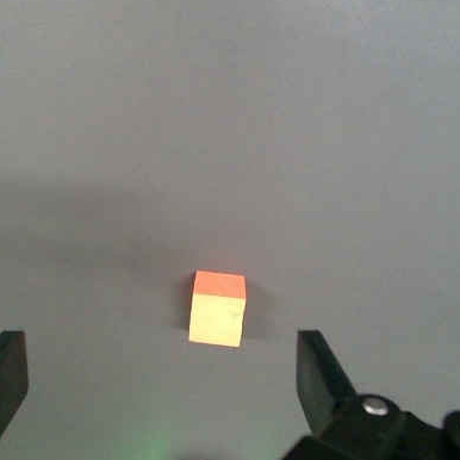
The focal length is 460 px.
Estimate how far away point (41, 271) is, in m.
0.596
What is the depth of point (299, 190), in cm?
54.3
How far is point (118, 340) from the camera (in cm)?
61.0
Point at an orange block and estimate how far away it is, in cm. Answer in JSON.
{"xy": [218, 306], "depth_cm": 52.0}
